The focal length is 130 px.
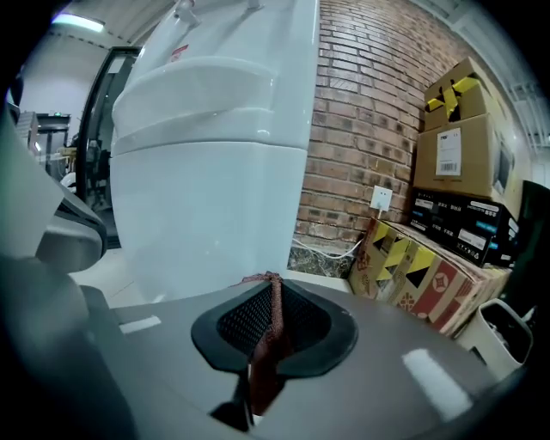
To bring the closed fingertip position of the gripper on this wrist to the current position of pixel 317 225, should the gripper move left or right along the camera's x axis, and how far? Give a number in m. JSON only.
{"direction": "right", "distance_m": 0.166}

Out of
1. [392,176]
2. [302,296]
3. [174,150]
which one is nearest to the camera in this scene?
[302,296]

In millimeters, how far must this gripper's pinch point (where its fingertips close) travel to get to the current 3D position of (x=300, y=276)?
483

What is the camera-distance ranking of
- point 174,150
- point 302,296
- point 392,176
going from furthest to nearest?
point 392,176, point 174,150, point 302,296

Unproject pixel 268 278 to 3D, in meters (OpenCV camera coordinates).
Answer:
(-0.008, 0.054, 0.105)

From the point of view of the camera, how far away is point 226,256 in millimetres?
116

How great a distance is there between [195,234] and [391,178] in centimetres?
63.2

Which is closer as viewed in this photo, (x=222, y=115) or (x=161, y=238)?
(x=222, y=115)

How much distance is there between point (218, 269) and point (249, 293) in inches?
2.27

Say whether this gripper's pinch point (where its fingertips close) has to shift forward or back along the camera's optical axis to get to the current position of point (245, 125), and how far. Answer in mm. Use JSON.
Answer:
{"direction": "back", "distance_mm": 29}

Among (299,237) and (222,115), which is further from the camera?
(299,237)

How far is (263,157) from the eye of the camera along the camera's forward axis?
0.100 metres

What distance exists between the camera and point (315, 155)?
1.460ft

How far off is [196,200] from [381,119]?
655mm

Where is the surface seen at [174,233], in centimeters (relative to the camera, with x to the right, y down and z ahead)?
(-11.0, 1.9, 11.7)

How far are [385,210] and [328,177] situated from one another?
27.3 centimetres

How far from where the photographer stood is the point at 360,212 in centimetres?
46.5

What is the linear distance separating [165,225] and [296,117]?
16.2 cm

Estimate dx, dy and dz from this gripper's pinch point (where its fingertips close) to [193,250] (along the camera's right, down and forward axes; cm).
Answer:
(-8.0, -1.7, 1.1)

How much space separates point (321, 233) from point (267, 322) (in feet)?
1.522

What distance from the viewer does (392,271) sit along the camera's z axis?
0.873 ft

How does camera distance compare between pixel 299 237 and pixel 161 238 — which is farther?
pixel 299 237

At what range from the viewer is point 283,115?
7.5 cm

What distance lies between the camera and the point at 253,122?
3.02 inches

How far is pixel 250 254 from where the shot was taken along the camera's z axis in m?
0.114

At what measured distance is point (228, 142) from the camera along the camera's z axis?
0.098 metres

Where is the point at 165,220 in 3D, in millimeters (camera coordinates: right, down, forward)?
(-123, 5, 115)
